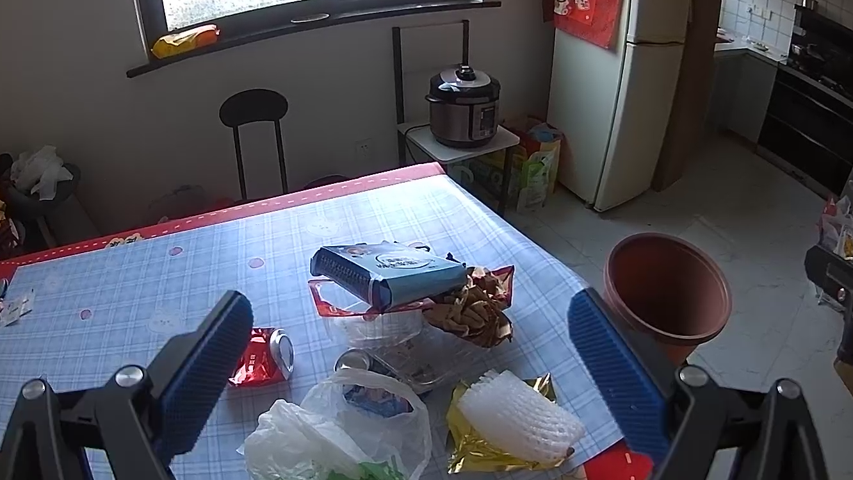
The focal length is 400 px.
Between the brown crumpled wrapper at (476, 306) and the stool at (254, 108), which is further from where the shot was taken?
the stool
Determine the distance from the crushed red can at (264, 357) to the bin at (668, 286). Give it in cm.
74.7 centimeters
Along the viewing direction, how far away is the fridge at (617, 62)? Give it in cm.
144.6 centimeters
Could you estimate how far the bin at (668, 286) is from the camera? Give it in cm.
66.9 centimeters
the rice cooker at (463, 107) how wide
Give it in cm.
26.4 centimeters
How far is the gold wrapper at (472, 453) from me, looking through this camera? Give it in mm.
336 millimeters
